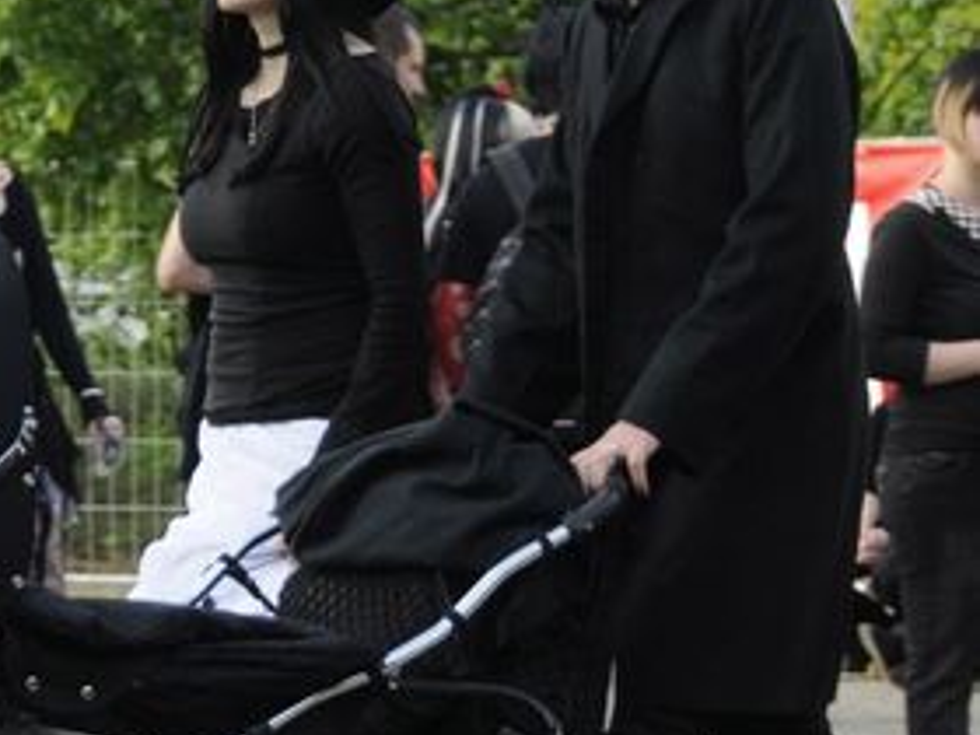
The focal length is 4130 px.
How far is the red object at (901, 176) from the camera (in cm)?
1421.1
